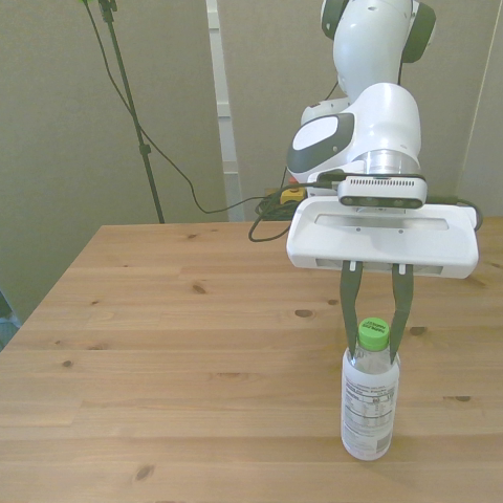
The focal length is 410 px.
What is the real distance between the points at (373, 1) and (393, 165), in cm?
35.4
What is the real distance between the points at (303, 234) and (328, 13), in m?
0.521
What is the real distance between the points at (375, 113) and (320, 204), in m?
0.135
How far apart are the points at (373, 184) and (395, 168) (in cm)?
3.2
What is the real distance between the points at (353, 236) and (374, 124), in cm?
14.4
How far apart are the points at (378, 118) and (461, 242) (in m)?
0.177
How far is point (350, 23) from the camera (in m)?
0.736
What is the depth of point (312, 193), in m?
0.468
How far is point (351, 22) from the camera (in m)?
0.736
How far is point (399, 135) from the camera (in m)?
0.473
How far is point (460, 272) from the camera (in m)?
0.421
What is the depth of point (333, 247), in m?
0.440
